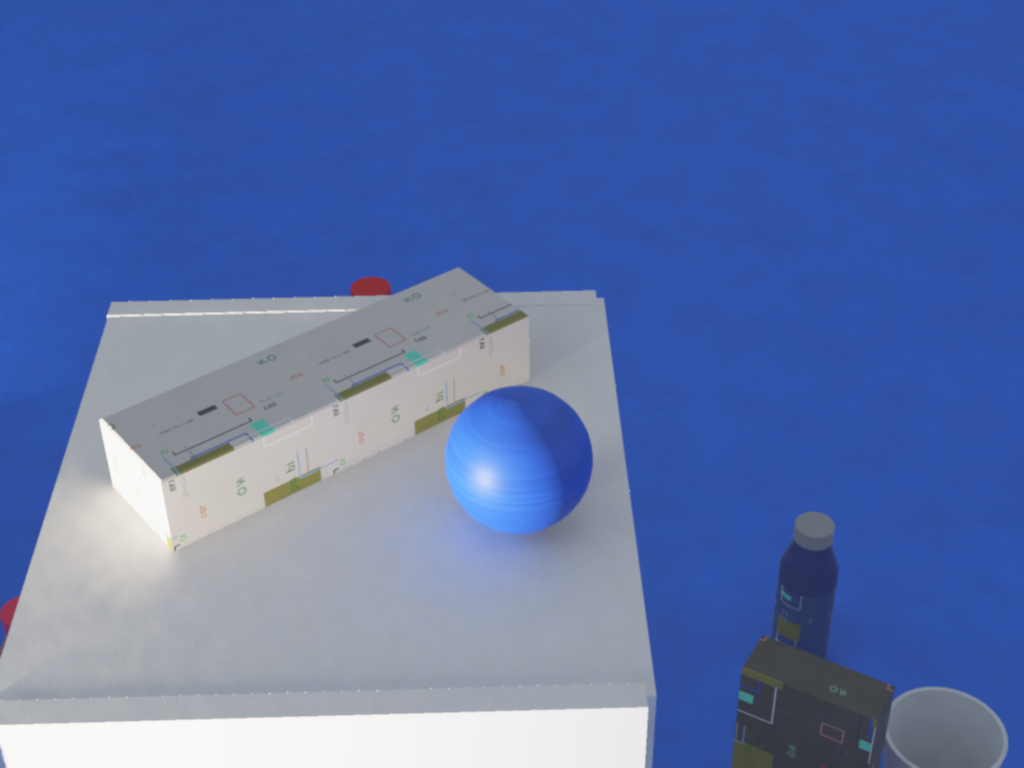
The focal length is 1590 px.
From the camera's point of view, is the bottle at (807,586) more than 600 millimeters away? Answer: yes
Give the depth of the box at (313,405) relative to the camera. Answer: 627 millimeters
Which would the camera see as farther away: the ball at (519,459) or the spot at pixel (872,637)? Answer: the spot at pixel (872,637)
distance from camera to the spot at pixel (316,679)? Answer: 558 millimeters
